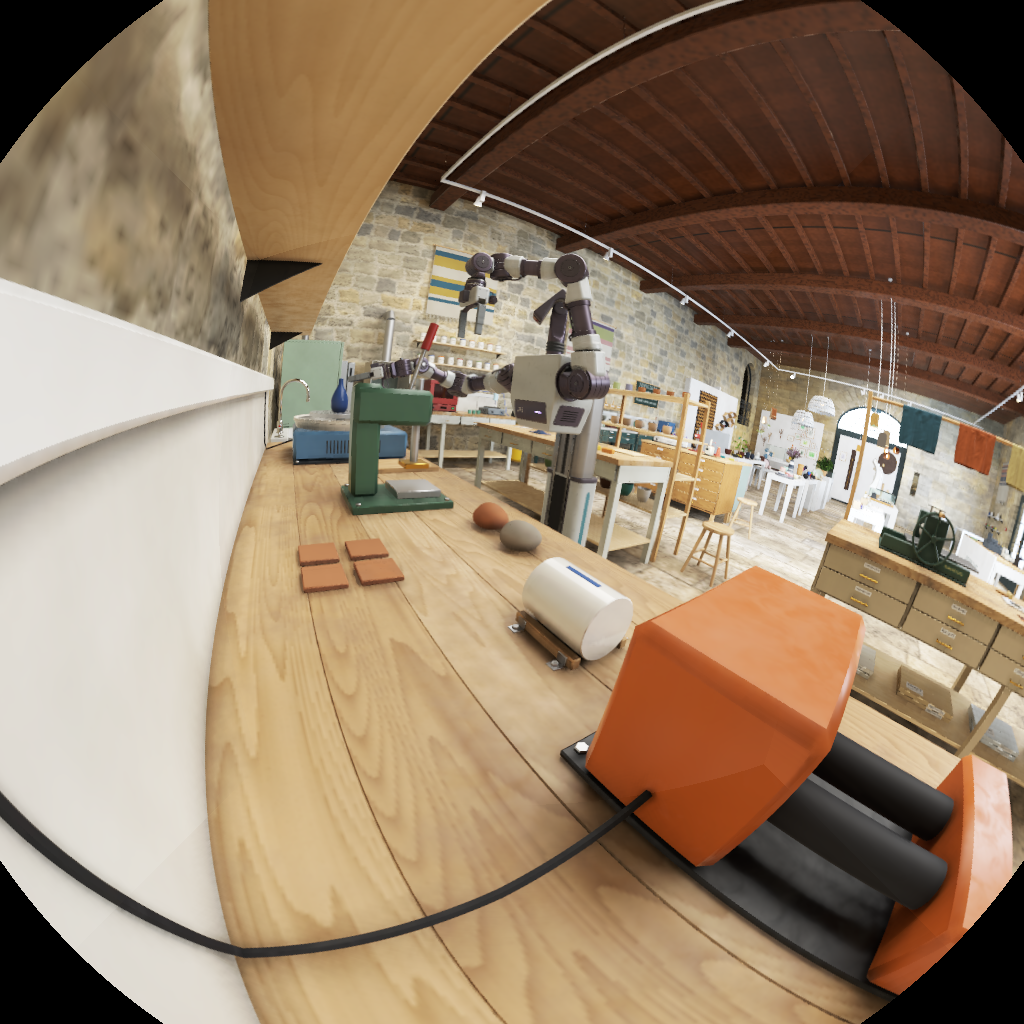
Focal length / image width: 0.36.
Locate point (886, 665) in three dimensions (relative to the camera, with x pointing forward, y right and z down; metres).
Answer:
(1.242, 2.172, 0.890)

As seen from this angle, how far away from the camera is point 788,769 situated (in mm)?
124

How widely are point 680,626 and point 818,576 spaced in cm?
176.2

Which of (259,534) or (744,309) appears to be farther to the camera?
(744,309)

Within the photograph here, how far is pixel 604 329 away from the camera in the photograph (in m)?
7.10

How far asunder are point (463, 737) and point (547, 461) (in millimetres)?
4204

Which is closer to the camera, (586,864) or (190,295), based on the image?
(586,864)

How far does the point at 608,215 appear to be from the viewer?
185.22 inches

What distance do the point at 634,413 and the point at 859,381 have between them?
32.494 ft

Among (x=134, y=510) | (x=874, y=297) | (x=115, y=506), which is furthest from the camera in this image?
(x=874, y=297)

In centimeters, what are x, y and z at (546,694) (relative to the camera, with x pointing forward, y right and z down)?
(36.7, 3.7, 19.6)

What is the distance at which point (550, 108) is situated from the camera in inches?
81.27

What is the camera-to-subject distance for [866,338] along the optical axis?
4.93 m

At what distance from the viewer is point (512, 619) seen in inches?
19.79

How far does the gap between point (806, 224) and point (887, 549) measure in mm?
5221

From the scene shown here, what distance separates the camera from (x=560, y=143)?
9.687 feet

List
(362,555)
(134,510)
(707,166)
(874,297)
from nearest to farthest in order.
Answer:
(134,510) < (362,555) < (707,166) < (874,297)

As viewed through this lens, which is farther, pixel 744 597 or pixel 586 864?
pixel 744 597

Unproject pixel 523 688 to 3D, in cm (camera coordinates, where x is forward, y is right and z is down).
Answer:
(37.3, 1.2, 19.1)

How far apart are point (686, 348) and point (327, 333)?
8.93m

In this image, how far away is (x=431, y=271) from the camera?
494.8cm

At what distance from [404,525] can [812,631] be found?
2.445 ft

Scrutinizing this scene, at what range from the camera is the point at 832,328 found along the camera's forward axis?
219.84 inches
